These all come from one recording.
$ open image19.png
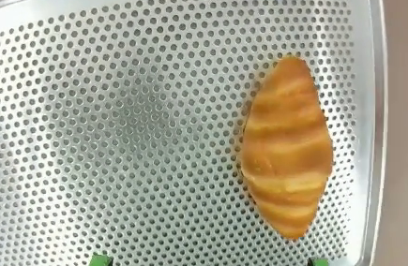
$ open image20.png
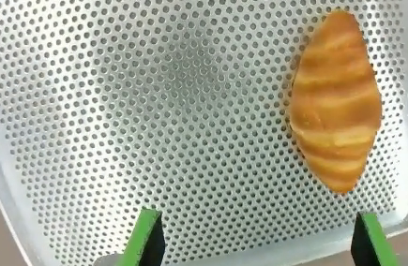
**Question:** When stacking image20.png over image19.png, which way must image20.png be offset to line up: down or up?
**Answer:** down

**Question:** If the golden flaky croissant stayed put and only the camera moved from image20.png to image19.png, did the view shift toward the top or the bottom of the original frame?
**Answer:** the top

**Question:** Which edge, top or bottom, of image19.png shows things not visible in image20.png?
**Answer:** top

